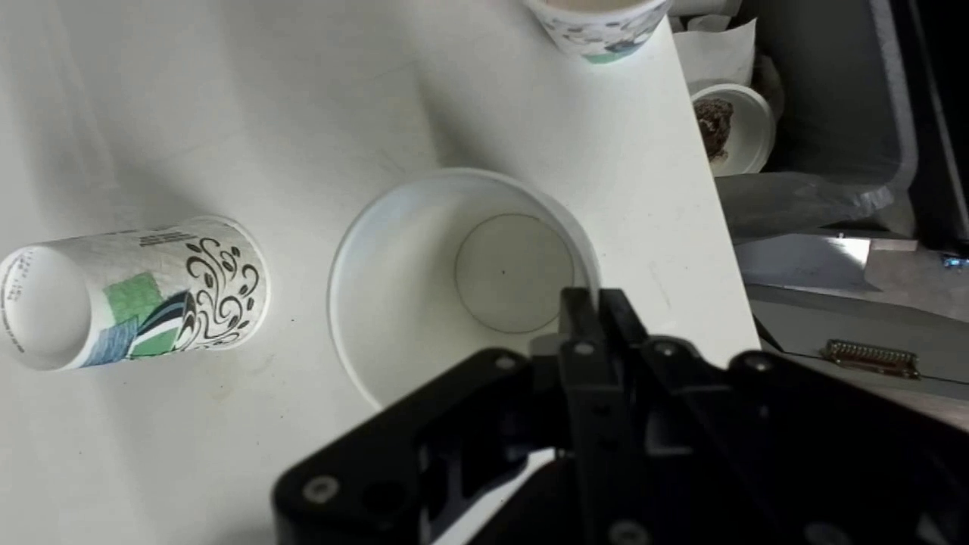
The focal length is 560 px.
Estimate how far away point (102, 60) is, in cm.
36.8
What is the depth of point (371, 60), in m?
0.331
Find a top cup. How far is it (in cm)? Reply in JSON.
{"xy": [409, 302], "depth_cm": 23.1}
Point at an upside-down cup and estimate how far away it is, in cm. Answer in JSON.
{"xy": [189, 291], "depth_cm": 29.9}
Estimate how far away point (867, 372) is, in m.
0.355
